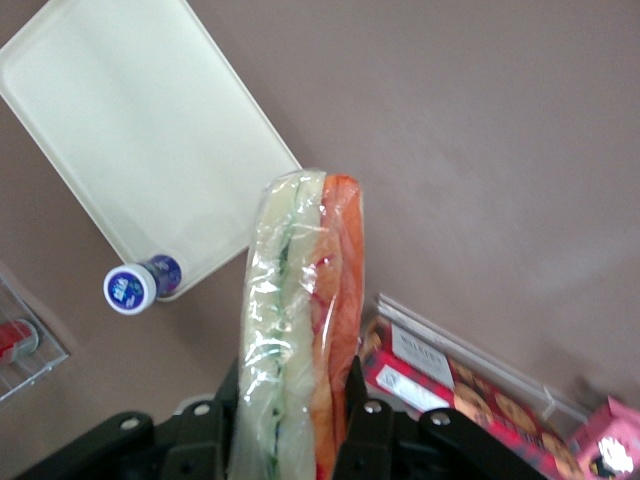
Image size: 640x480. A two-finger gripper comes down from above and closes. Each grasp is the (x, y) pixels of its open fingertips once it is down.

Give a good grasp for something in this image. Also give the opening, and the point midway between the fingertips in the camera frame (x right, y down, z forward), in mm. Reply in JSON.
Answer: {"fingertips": [[127, 254], [156, 312]], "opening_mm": 76, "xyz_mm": [-216, 51, 455]}

